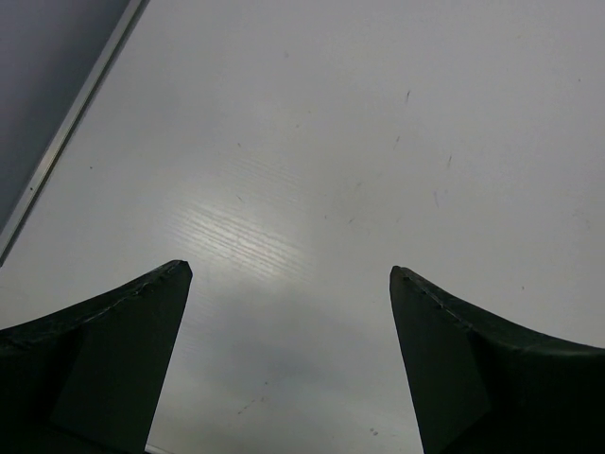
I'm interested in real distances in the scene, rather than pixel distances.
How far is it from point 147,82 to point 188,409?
12.82 inches

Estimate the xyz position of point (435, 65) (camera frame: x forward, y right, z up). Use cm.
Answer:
(42.6, 15.4, 19.0)

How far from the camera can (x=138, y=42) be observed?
0.383 meters

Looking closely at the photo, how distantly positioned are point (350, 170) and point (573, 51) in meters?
0.331

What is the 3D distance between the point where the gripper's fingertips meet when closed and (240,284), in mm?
227

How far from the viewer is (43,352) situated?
0.068 metres

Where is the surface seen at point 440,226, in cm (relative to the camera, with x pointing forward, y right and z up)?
(40.2, 15.0, 0.4)

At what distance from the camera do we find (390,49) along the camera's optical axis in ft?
1.382

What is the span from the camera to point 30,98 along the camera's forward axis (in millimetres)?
351

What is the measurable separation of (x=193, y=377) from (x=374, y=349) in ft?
0.589

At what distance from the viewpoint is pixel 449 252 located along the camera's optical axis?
1.311 feet

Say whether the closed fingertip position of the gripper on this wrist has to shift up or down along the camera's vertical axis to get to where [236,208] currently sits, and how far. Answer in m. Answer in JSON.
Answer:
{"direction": "up", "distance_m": 0.039}

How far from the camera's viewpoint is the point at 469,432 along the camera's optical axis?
0.079 meters

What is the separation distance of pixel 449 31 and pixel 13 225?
51.2 cm

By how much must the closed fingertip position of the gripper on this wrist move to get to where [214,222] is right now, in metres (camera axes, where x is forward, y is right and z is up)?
(0.221, -0.082, 0.024)

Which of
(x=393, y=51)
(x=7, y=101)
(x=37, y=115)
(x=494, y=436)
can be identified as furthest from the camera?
(x=393, y=51)

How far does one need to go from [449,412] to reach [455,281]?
332mm

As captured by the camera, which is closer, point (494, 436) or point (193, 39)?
point (494, 436)

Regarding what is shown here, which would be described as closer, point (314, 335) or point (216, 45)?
point (314, 335)

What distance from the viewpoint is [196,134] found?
0.379 m

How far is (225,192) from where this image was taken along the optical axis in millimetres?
376

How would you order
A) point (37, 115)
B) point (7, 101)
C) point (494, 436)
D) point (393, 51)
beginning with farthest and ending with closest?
point (393, 51), point (37, 115), point (7, 101), point (494, 436)

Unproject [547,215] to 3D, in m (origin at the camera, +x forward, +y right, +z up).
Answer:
(0.421, 0.281, 0.017)

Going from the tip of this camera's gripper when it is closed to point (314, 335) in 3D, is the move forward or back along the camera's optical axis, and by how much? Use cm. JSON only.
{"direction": "forward", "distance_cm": 22.0}

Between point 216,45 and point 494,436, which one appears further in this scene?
point 216,45

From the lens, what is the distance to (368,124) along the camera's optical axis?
15.98 inches

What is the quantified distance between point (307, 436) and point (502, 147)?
378 mm
